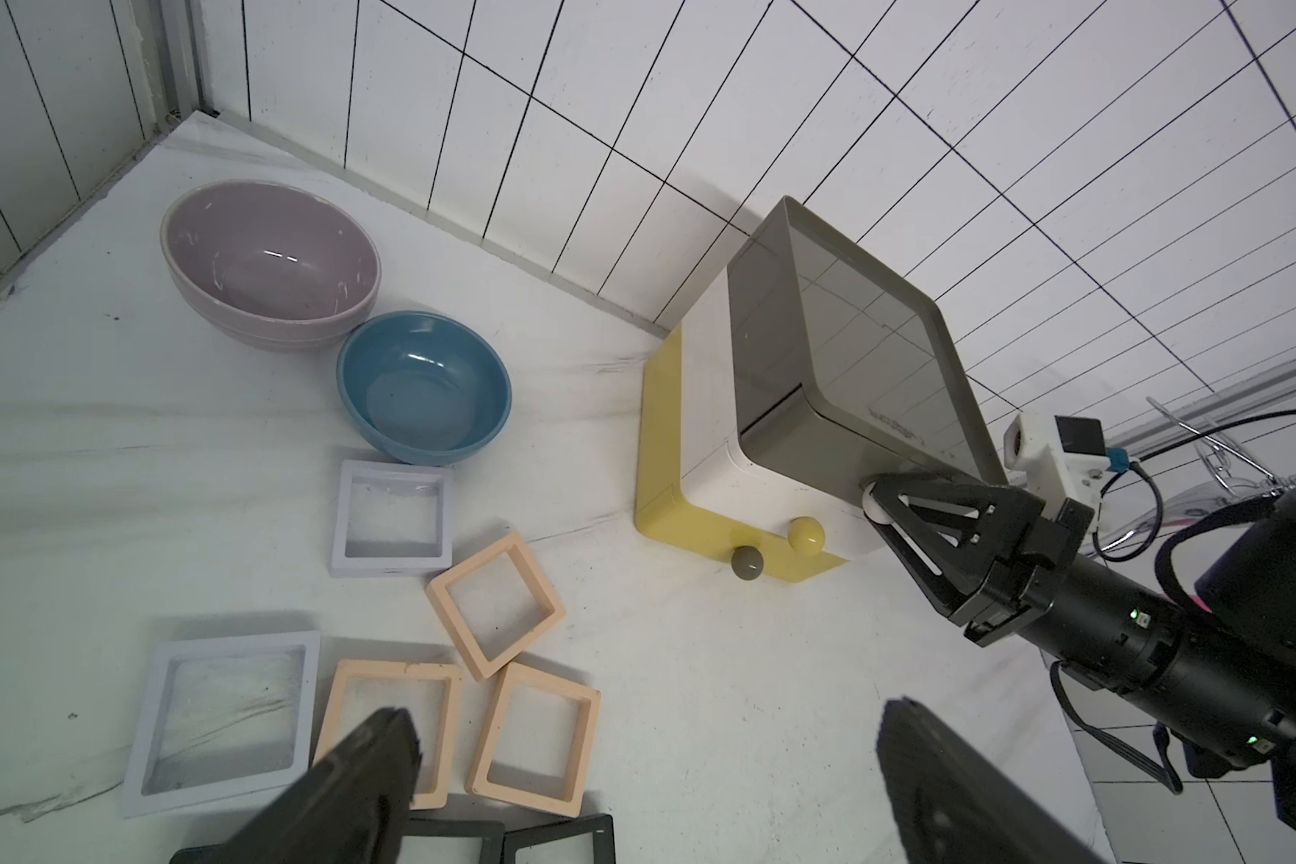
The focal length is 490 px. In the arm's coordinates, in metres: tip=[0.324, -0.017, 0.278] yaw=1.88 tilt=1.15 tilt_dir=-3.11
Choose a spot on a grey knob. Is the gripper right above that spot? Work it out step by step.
Grey knob: at (747, 564)
Spot straight below the gripper: (390, 777)
Gap right in the image ≈ 0.249 m
Gap up in the image ≈ 0.149 m
Image right, in the arm's axes = (cos(yaw), sin(yaw)) = (cos(1.88), sin(1.88)) = (-0.304, 0.953)
Image up, in the arm's axes = (-sin(yaw), cos(yaw)) = (-0.953, -0.304)
Move = gap right · image right + gap up · image up = 0.249 · (-0.304, 0.953) + 0.149 · (-0.953, -0.304) = (-0.218, 0.192) m
Target = tip + move = (0.324, -0.017) + (-0.218, 0.192) = (0.106, 0.175) m
Length of the move = √((-0.218)² + 0.192²) = 0.290 m
Lined up (within 0.02 m)? 0.290 ≥ 0.02, so no
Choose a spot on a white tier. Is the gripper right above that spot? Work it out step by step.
White tier: at (706, 398)
Spot straight below the gripper: (390, 777)
Gap right in the image ≈ 0.158 m
Gap up in the image ≈ 0.239 m
Image right, in the arm's axes = (cos(yaw), sin(yaw)) = (cos(1.88), sin(1.88)) = (-0.304, 0.953)
Image up, in the arm's axes = (-sin(yaw), cos(yaw)) = (-0.953, -0.304)
Move = gap right · image right + gap up · image up = 0.158 · (-0.304, 0.953) + 0.239 · (-0.953, -0.304) = (-0.276, 0.078) m
Target = tip + move = (0.324, -0.017) + (-0.276, 0.078) = (0.048, 0.061) m
Length of the move = √((-0.276)² + 0.078²) = 0.287 m
Lined up (within 0.02 m)? 0.287 ≥ 0.02, so no
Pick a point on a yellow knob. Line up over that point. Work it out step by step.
Yellow knob: at (807, 536)
Spot straight below the gripper: (390, 777)
Gap right in the image ≈ 0.245 m
Gap up in the image ≈ 0.147 m
Image right, in the arm's axes = (cos(yaw), sin(yaw)) = (cos(1.88), sin(1.88)) = (-0.304, 0.953)
Image up, in the arm's axes = (-sin(yaw), cos(yaw)) = (-0.953, -0.304)
Move = gap right · image right + gap up · image up = 0.245 · (-0.304, 0.953) + 0.147 · (-0.953, -0.304) = (-0.215, 0.189) m
Target = tip + move = (0.324, -0.017) + (-0.215, 0.189) = (0.109, 0.172) m
Length of the move = √((-0.215)² + 0.189²) = 0.286 m
Lined up before the move (within 0.02 m)? 0.286 ≥ 0.02, so no
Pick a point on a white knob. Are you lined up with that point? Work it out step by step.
White knob: at (879, 515)
Spot straight below the gripper: (390, 777)
Gap right in the image ≈ 0.239 m
Gap up in the image ≈ 0.135 m
Image right, in the arm's axes = (cos(yaw), sin(yaw)) = (cos(1.88), sin(1.88)) = (-0.304, 0.953)
Image up, in the arm's axes = (-sin(yaw), cos(yaw)) = (-0.953, -0.304)
Move = gap right · image right + gap up · image up = 0.239 · (-0.304, 0.953) + 0.135 · (-0.953, -0.304) = (-0.201, 0.187) m
Target = tip + move = (0.324, -0.017) + (-0.201, 0.187) = (0.123, 0.170) m
Length of the move = √((-0.201)² + 0.187²) = 0.275 m
Lined up (within 0.02 m)? 0.275 ≥ 0.02, so no
